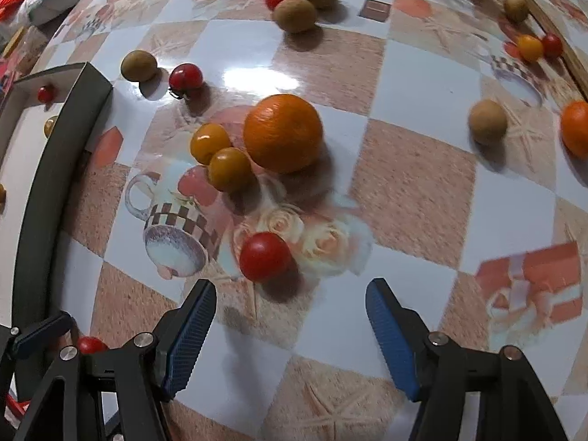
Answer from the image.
The range from the camera to the red tomato located at 265,256 is 117 millimetres.
The span of the red tomato located at 265,256 from edge to edge is 23 millimetres.
